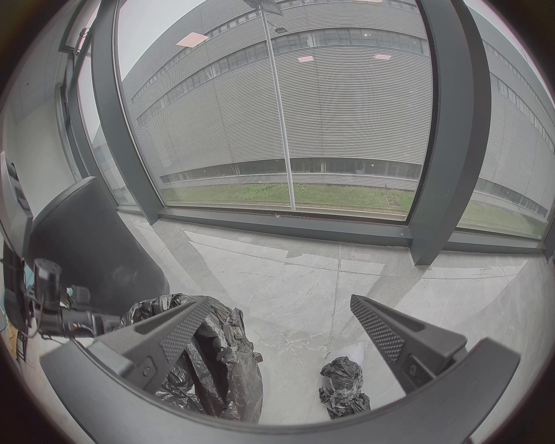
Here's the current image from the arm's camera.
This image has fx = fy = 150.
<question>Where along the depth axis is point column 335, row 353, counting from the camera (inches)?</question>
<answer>10</answer>
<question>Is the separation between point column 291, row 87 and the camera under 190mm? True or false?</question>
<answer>false</answer>
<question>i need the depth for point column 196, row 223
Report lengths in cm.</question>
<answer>76</answer>
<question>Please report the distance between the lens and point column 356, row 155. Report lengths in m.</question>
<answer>0.41</answer>
